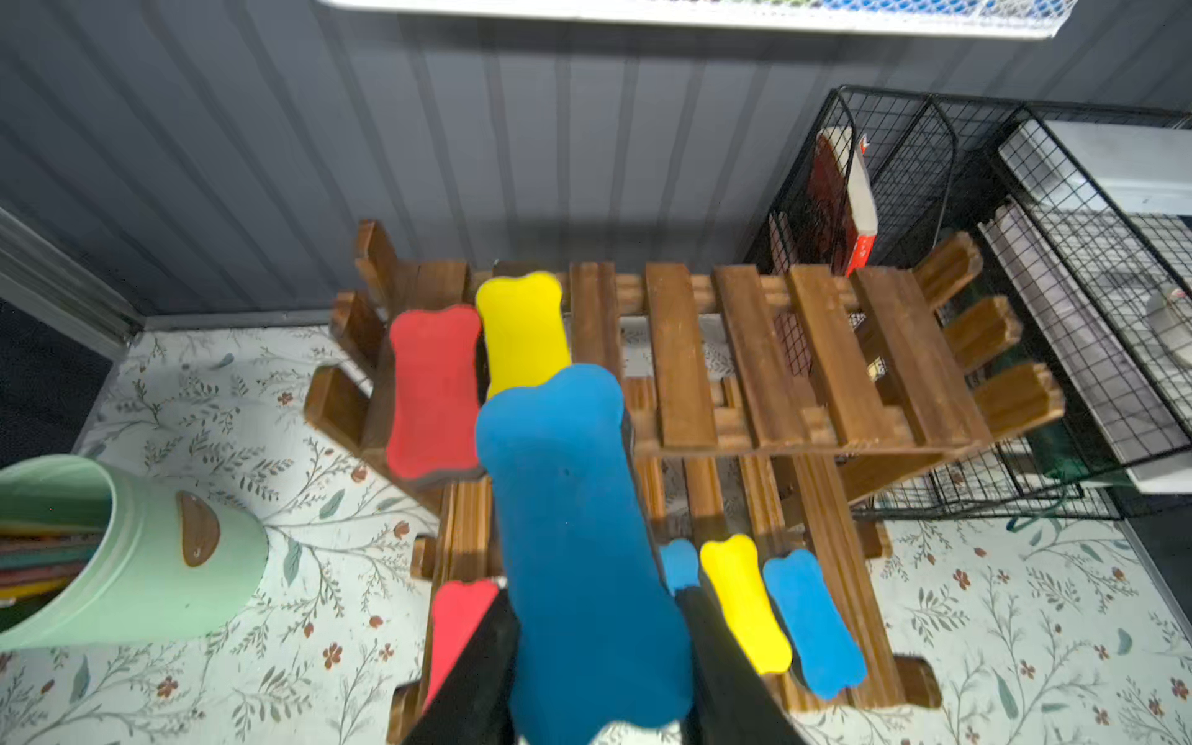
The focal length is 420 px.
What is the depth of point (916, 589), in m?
0.416
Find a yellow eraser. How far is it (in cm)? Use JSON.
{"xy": [726, 560], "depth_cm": 25.6}
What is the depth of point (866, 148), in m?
0.403
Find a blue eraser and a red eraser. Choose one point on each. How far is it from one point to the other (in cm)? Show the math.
Blue eraser: pixel (829, 653), depth: about 24.0 cm
Red eraser: pixel (432, 337), depth: about 17.7 cm
Difference in the image plane: about 26.2 cm
Depth difference = 24.0 - 17.7 = 6.3 cm
Total distance = sqrt(difference in the image plane^2 + depth difference^2) = sqrt(26.2^2 + 6.3^2) = 26.9 cm
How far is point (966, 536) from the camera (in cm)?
44.3
